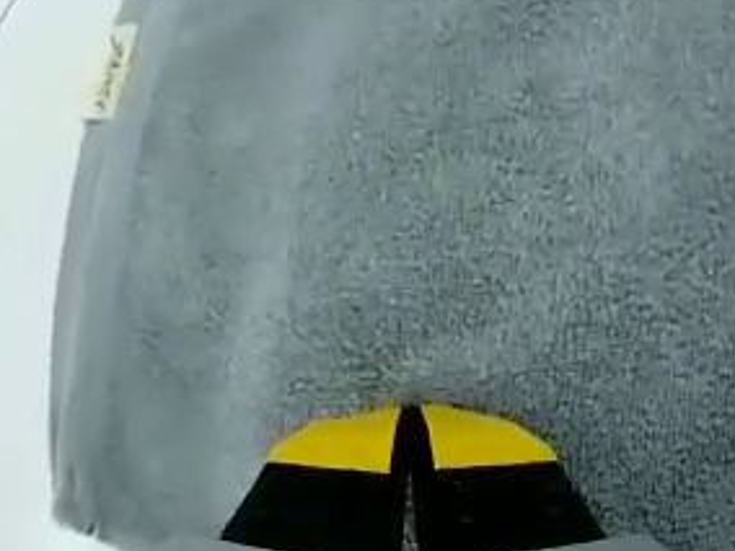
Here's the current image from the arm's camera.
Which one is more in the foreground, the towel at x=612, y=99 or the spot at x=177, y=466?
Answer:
The towel at x=612, y=99
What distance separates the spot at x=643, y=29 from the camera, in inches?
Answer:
4.5 inches
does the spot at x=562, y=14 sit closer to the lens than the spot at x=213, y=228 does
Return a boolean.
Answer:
True
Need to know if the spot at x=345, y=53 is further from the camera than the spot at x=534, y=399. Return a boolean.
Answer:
True
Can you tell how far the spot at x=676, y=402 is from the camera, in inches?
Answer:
4.1 inches
